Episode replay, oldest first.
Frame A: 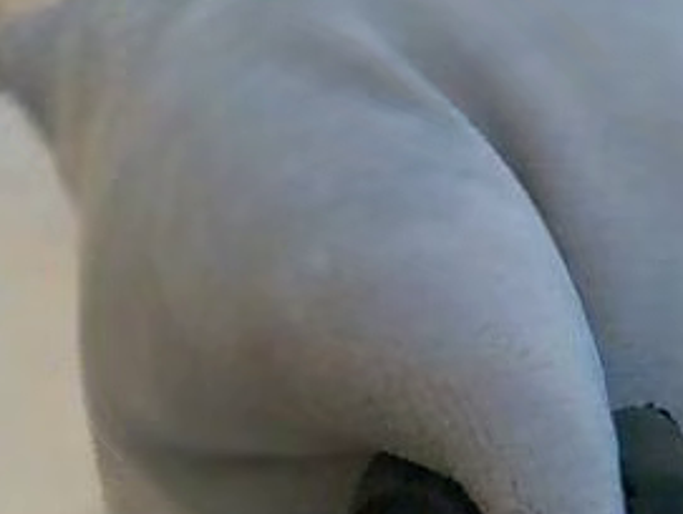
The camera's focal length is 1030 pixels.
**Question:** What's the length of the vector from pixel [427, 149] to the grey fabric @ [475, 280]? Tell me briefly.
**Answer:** Around 2.6 centimetres.

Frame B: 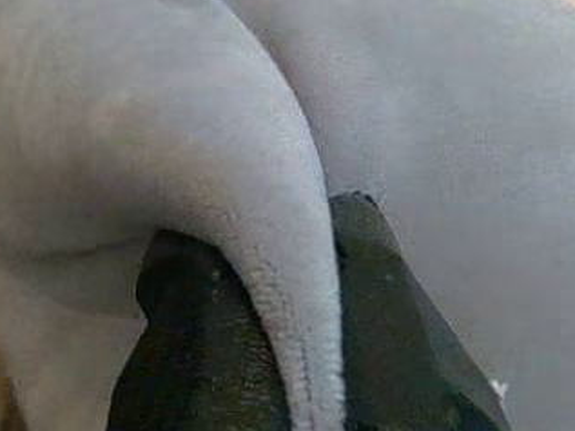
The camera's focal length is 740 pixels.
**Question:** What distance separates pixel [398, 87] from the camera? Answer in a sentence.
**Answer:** Its depth is about 11.8 centimetres.

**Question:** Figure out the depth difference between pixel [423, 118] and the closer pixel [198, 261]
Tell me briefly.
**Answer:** By about 4.7 centimetres.

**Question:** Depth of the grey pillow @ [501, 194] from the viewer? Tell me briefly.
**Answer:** 11.4 centimetres or so.

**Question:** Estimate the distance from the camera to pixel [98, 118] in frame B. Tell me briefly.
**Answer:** Estimated at 8.8 centimetres.

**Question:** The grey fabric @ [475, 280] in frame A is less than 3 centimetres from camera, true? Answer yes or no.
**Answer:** no

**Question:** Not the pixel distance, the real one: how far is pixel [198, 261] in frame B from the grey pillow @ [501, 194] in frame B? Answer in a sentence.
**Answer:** It comes to 6.0 centimetres.

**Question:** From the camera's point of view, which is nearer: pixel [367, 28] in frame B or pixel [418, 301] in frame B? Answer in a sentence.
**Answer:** It's pixel [418, 301] in frame B.

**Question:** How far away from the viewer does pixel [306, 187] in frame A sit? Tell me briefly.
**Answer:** Roughly 10.3 centimetres.

